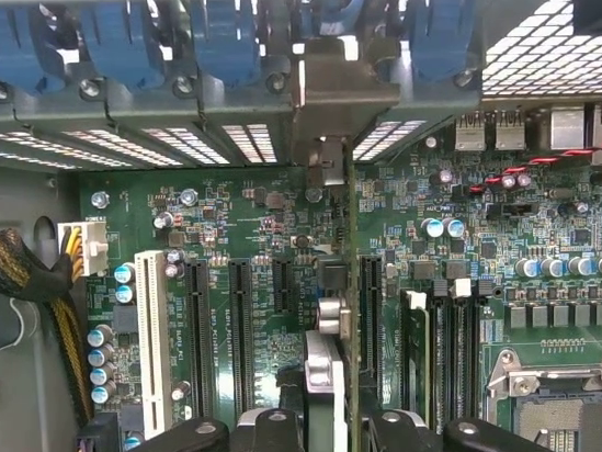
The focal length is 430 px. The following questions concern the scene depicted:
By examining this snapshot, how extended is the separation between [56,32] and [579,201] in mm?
220

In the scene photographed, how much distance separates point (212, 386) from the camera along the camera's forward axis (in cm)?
20.5

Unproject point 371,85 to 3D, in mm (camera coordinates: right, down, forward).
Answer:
(15, -30, 94)

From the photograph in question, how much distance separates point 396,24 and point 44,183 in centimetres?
16.4

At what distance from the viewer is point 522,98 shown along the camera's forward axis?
16.7 centimetres

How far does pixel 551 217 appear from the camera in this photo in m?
0.207

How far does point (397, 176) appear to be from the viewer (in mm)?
205

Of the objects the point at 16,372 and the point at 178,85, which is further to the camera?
the point at 16,372

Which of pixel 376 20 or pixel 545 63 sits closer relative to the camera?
pixel 376 20

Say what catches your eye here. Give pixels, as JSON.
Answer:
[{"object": "upright gpu", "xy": [349, 303]}]

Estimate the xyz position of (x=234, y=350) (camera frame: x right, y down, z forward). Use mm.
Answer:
(-32, 60, 206)

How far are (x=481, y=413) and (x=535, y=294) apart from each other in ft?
0.210

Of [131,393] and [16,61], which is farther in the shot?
[131,393]

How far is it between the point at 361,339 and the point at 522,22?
14.6 cm

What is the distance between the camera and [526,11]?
9.3cm

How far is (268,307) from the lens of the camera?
0.675 feet

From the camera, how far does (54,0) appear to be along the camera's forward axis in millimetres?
55

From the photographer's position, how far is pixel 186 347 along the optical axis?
0.205 meters
